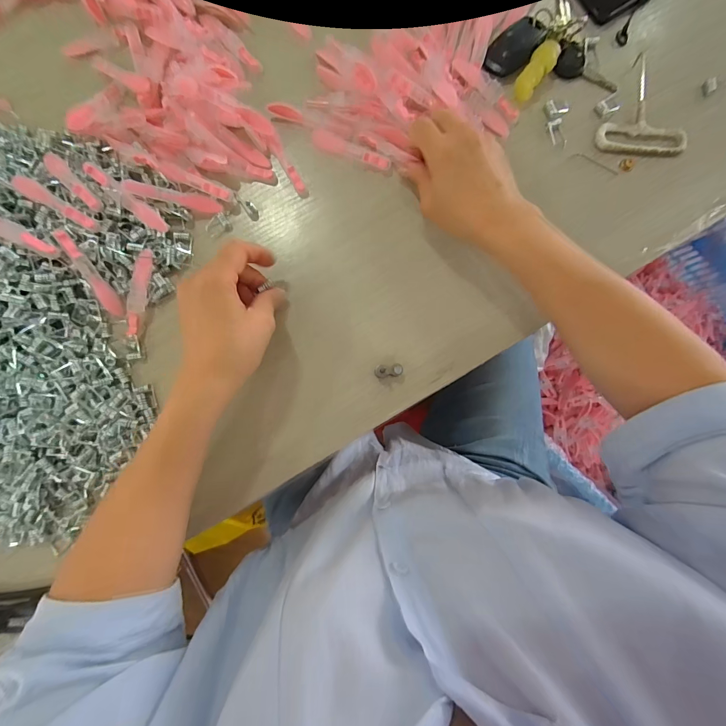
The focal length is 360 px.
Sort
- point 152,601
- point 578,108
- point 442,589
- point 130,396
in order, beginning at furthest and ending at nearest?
point 578,108
point 130,396
point 152,601
point 442,589

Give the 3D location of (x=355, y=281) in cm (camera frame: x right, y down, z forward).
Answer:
(-0.7, -7.5, 33.6)

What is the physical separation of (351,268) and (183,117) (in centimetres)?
19.5

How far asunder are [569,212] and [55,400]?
487mm

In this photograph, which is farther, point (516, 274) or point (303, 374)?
point (303, 374)

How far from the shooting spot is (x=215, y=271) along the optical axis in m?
0.258

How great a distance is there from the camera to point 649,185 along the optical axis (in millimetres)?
348

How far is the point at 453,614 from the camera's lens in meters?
0.211

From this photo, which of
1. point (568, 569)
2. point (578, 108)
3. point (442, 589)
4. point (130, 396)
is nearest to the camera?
point (568, 569)

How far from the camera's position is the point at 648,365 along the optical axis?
9.71 inches

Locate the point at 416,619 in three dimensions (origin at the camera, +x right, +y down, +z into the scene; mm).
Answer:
(31, 148, 209)

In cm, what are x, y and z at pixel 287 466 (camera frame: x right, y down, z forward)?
(-6.7, 9.2, 32.2)

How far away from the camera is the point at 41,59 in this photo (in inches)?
13.89

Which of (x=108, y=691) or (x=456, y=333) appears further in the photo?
(x=456, y=333)

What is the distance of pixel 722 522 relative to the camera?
19.4cm

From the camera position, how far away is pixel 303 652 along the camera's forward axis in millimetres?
195

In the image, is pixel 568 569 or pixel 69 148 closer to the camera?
pixel 568 569

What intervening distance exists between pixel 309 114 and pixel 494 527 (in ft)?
1.254

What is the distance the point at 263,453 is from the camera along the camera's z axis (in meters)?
0.324

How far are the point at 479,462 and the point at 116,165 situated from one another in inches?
19.81

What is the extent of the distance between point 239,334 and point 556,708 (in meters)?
0.265

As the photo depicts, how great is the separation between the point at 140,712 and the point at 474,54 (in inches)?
22.00

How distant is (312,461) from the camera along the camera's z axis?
0.323 m
